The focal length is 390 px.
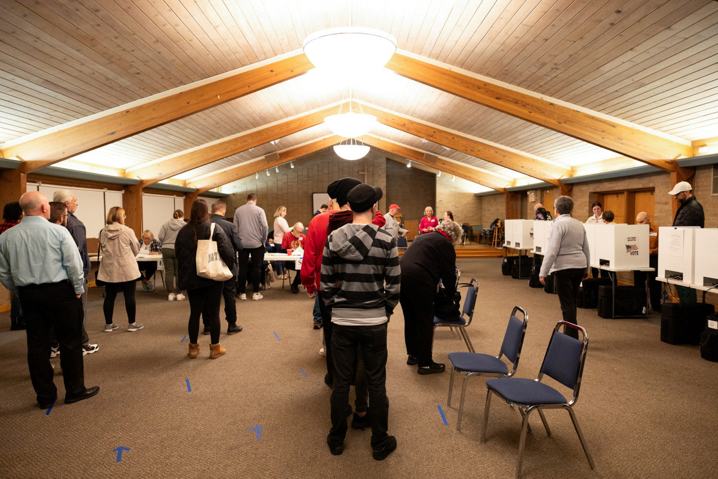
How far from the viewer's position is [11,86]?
4.38 metres

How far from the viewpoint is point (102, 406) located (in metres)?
2.94

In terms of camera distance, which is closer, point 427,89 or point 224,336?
point 224,336

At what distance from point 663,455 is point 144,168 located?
394 inches

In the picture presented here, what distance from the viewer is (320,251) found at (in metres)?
2.95

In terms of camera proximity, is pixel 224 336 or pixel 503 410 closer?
pixel 503 410

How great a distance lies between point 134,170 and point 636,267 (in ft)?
32.7

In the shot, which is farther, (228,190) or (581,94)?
(228,190)

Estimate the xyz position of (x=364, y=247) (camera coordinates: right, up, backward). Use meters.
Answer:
(0.03, -0.04, -2.07)

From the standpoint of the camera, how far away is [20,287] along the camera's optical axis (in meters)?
2.72

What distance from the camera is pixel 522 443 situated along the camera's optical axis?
81.6 inches

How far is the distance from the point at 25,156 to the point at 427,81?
20.0 ft

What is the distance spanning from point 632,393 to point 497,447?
152 centimetres

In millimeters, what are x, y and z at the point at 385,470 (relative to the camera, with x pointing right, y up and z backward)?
(145, -1282, -2156)

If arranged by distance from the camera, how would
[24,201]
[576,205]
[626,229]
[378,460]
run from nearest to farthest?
[378,460]
[24,201]
[626,229]
[576,205]

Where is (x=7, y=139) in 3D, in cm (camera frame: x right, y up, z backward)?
(-503, 143, -555)

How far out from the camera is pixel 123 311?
5.89 metres

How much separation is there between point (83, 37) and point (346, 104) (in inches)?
242

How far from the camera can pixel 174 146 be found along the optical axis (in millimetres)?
8570

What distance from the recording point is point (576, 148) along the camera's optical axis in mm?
8297

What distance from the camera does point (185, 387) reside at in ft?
10.7

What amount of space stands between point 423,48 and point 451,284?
3.90 metres

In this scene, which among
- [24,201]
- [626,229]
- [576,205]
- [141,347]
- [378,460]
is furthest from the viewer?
[576,205]
